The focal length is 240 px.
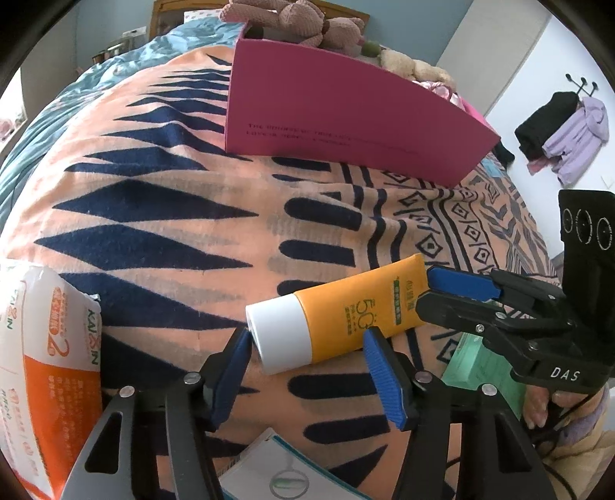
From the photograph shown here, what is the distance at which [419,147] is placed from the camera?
0.657 feet

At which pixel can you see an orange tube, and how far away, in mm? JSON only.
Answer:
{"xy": [337, 323], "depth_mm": 119}

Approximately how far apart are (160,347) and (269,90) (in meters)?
0.184

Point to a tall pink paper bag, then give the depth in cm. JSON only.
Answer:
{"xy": [345, 115], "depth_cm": 16.3}

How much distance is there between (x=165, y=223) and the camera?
14.0cm

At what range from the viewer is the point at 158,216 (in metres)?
0.140

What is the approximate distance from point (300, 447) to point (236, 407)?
0.042m

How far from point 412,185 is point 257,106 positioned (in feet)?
0.594

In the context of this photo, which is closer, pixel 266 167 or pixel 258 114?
pixel 258 114

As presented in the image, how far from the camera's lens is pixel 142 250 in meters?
0.127

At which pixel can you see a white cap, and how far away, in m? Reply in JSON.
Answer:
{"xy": [278, 332], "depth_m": 0.109}

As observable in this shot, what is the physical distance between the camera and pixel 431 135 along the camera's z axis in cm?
18.5

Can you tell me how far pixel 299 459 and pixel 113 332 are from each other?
0.123 meters

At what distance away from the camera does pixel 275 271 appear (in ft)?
0.489

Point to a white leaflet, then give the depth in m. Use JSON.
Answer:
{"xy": [277, 469], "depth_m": 0.080}

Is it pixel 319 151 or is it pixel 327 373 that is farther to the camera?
pixel 319 151

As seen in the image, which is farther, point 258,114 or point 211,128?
point 211,128

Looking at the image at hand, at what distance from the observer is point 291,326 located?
11.1 centimetres

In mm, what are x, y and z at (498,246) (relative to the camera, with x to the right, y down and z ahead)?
(266, -36, 253)

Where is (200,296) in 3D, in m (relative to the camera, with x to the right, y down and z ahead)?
(-0.064, 0.015, 0.129)

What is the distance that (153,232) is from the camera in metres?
0.135

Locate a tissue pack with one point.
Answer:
(50,365)

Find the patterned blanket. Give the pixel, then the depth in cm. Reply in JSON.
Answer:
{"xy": [154, 215], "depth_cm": 13.9}
